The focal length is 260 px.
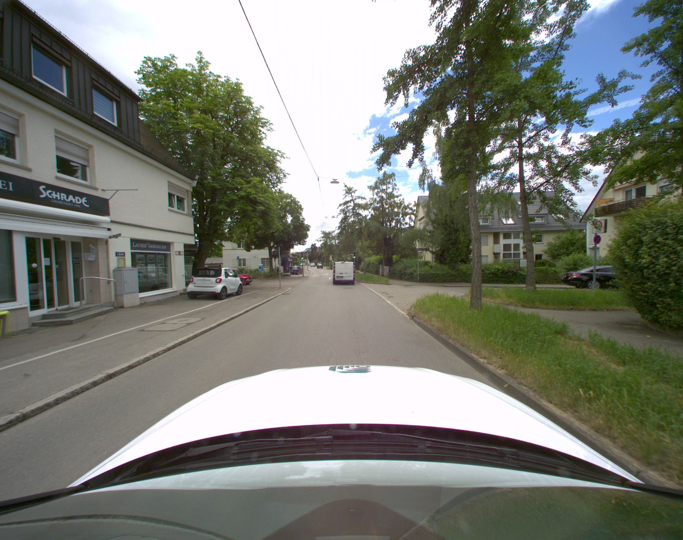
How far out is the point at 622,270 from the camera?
242 inches

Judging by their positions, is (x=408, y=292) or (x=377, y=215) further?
(x=377, y=215)

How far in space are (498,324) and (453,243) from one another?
1703cm

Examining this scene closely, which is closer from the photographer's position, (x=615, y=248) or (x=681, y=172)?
(x=615, y=248)

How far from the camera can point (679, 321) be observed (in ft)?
15.9

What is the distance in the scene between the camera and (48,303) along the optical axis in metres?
8.60

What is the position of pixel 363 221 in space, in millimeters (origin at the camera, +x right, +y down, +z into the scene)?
(1906, -5160, 28249)

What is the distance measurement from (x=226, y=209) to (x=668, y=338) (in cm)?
1937

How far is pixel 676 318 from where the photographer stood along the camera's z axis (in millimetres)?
4841

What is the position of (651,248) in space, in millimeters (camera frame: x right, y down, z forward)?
(6099, -393, 5102)

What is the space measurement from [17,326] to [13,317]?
0.49 m

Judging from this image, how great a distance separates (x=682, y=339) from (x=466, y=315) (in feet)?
12.5

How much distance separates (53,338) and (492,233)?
39962mm

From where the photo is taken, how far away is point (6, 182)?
6447 millimetres

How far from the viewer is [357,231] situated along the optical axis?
2562 cm

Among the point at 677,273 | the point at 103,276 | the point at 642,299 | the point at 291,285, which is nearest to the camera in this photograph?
the point at 677,273

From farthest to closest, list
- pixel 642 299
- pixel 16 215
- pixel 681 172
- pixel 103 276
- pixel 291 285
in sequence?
1. pixel 291 285
2. pixel 681 172
3. pixel 103 276
4. pixel 16 215
5. pixel 642 299

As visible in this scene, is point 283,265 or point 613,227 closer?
point 613,227

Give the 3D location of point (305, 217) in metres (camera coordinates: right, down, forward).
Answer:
(-5.25, -6.46, 32.68)

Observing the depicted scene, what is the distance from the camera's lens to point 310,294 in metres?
14.3

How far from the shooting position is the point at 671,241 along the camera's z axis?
4.82 m

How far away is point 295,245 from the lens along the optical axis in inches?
1315

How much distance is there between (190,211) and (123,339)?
11.0 m
